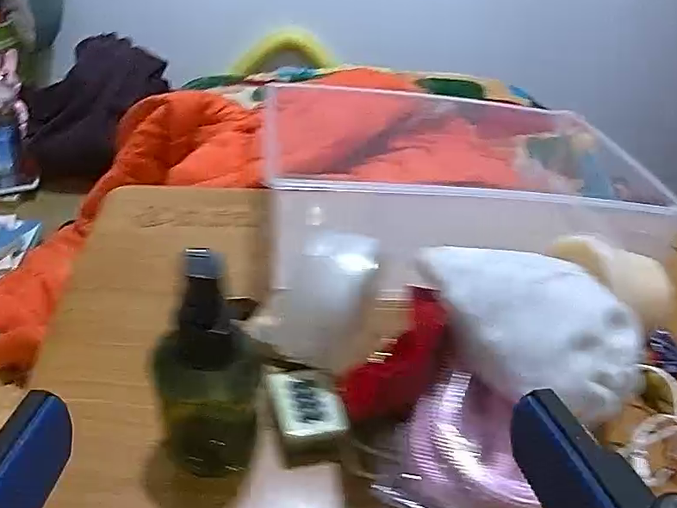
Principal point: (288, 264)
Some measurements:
Question: With the camera at the origin and axes x right, y down, z forward, what are the coordinates of the white plush toy in mm?
Answer: 93, 31, 180

Question: Roughly where is the dark green spray bottle relative to the camera, in mm? Use x right, y down, z forward for the axes and give x, y, z.
Answer: -28, 44, 169

